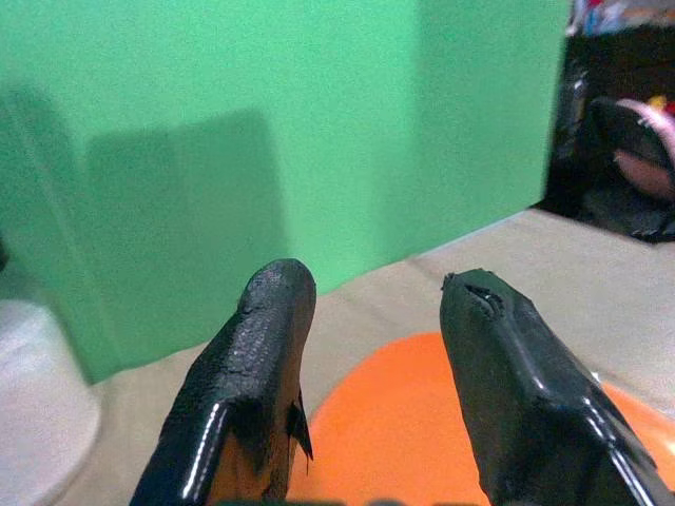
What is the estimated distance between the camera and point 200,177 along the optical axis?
0.338m

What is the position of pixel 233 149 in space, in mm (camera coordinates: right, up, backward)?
(-85, 82, -343)

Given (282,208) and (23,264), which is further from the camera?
(282,208)

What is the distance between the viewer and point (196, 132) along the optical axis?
32.3 cm

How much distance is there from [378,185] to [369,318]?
0.435 feet

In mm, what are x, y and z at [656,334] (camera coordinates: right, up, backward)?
(258, -68, -348)

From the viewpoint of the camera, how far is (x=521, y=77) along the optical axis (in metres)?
0.477

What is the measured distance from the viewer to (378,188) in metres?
0.430

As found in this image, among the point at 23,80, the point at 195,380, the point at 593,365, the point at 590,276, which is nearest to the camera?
the point at 195,380

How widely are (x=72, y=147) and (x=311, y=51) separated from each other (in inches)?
7.54

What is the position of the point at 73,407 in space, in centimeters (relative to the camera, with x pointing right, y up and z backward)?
(-17.5, -10.2, -28.1)

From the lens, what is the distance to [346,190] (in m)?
0.413

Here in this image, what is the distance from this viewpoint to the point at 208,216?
1.155 feet

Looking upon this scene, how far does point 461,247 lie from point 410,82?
19.5cm

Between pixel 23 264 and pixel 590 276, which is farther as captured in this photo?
pixel 590 276

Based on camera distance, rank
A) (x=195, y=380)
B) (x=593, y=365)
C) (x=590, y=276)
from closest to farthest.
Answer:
(x=195, y=380), (x=593, y=365), (x=590, y=276)

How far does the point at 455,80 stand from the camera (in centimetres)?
43.3

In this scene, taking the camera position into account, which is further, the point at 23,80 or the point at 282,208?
the point at 282,208

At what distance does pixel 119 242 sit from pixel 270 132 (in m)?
0.146

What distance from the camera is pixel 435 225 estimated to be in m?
0.491

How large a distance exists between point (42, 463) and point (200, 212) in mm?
195

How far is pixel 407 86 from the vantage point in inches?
16.02

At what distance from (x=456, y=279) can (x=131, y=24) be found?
28.9cm
